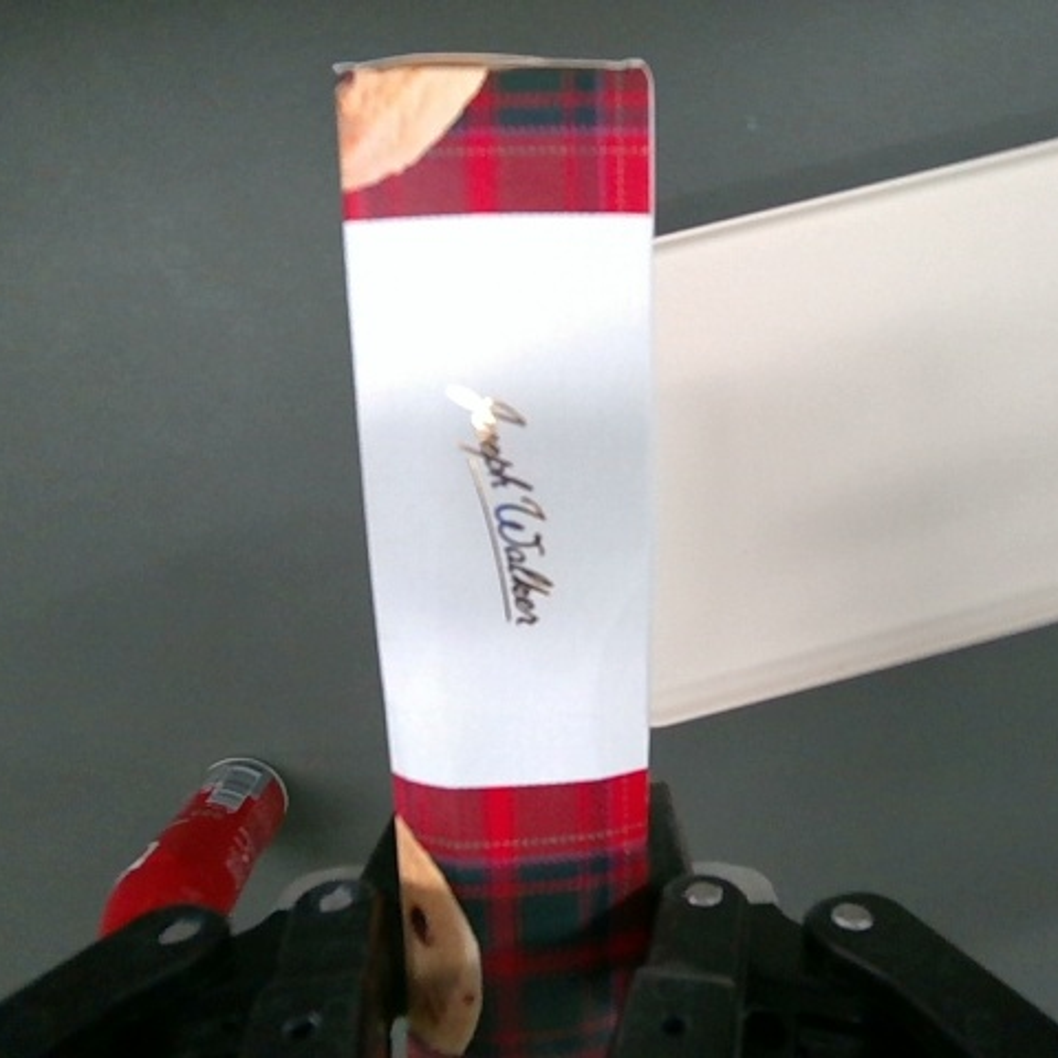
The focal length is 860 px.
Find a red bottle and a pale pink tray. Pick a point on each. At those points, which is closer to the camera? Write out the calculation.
Red bottle: at (197, 849), depth ~ 40.1 cm
Pale pink tray: at (920, 419), depth ~ 49.2 cm
Depths: 40.1 < 49.2
Closer: red bottle
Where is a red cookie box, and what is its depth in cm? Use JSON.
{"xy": [503, 530], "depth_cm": 11.0}
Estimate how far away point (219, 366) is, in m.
0.447
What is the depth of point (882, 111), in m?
0.456
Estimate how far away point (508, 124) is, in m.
0.104
